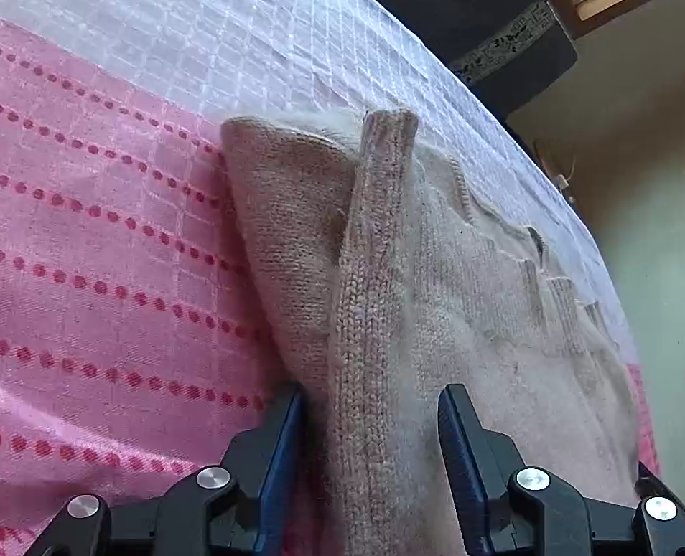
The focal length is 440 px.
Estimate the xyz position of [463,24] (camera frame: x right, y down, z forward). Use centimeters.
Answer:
(33.1, -71.9, 106.7)

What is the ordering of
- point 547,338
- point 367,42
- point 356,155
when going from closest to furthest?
1. point 356,155
2. point 547,338
3. point 367,42

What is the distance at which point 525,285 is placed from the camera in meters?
0.233

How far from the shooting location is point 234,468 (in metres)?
0.084

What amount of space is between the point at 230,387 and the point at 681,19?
1.957 m

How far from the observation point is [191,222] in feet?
0.410

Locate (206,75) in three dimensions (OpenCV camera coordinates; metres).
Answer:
(-0.053, -0.078, 0.153)

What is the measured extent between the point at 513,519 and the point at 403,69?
12.93 inches

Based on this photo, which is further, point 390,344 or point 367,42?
point 367,42

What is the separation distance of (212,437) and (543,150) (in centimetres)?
165.4

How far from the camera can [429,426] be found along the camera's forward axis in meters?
0.121

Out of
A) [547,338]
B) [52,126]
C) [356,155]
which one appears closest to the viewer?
[52,126]

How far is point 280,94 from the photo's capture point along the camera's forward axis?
0.184 metres

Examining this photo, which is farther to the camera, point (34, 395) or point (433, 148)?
point (433, 148)

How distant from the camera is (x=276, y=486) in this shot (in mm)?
84

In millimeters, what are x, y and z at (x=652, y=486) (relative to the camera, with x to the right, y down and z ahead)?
(297, 203, 316)

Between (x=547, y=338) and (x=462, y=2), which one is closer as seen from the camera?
(x=547, y=338)

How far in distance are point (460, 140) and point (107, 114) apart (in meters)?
0.300

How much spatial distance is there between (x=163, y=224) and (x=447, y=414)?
9.2 centimetres

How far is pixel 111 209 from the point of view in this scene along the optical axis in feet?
0.346

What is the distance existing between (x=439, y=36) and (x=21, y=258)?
126.1cm

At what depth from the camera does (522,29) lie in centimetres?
110.1

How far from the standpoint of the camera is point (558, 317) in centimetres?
25.7
